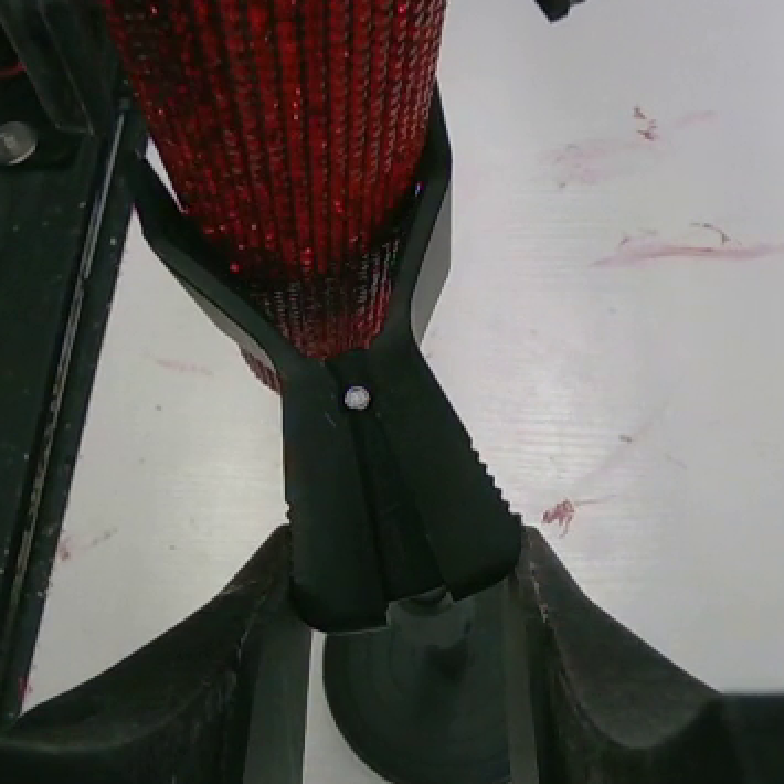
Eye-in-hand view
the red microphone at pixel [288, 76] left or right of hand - Left.
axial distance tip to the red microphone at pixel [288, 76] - 1 cm.
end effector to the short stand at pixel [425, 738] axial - 5 cm.
